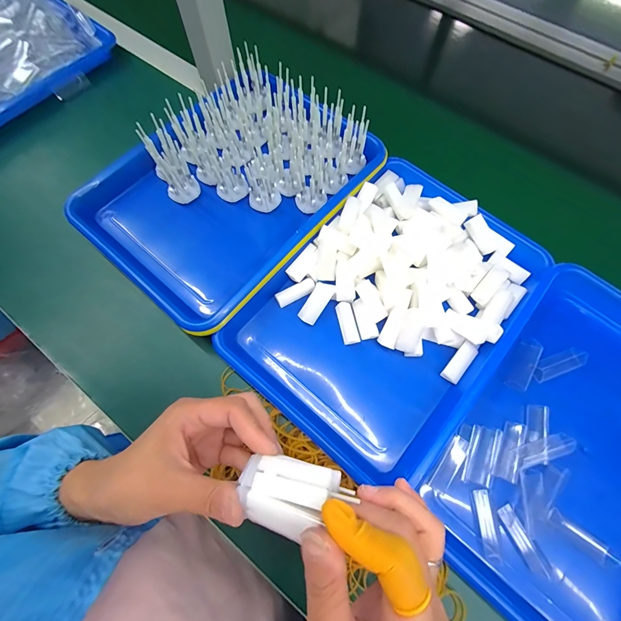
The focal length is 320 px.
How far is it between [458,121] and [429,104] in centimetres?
16.8

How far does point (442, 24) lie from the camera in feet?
3.493

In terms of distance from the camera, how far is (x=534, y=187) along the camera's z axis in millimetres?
1529

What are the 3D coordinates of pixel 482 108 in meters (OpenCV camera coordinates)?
(0.735, -0.862, 1.365)

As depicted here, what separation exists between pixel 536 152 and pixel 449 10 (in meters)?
0.794

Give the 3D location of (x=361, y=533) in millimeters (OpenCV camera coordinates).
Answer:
(25, 109, 156)

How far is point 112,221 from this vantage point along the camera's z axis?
0.402 metres

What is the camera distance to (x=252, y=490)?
18.8 centimetres

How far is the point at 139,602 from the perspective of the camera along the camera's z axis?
0.205 meters

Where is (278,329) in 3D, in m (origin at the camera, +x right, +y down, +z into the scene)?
(-0.036, 0.022, 0.361)

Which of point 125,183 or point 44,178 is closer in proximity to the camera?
point 125,183

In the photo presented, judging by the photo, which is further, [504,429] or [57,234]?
[57,234]

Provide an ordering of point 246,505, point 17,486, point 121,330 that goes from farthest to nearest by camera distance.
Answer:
1. point 121,330
2. point 17,486
3. point 246,505

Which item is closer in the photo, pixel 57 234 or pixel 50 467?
pixel 50 467

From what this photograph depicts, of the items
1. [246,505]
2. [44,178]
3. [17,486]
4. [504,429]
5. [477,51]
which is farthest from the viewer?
[477,51]

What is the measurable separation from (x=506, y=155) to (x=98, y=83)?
63.54 inches

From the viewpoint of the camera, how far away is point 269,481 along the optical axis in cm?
18.9

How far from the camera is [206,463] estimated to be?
24.6cm

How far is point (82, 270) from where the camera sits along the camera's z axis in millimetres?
801

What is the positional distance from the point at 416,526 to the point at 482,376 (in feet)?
0.603

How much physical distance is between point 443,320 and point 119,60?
655mm

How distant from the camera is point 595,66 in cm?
121.1

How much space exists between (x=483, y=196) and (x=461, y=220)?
4.881 ft
